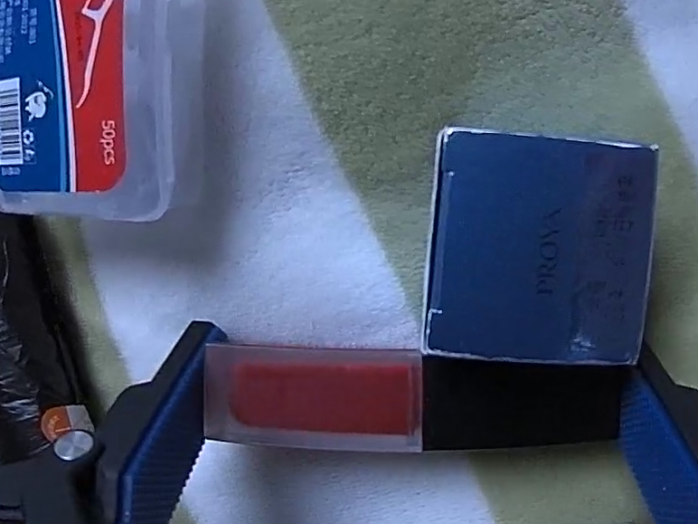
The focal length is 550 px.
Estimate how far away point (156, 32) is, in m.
0.118
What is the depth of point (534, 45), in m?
0.128
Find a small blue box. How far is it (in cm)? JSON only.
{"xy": [541, 247], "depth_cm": 9.0}
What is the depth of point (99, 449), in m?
0.068
